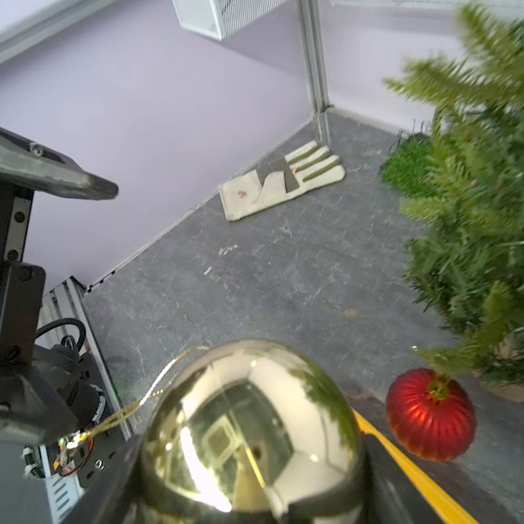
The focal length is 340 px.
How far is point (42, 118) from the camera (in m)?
0.566
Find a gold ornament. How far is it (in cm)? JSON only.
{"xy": [253, 458], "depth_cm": 7.1}
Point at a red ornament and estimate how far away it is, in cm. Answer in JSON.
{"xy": [428, 404], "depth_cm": 24.2}
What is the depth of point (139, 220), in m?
0.737
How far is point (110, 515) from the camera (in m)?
0.072
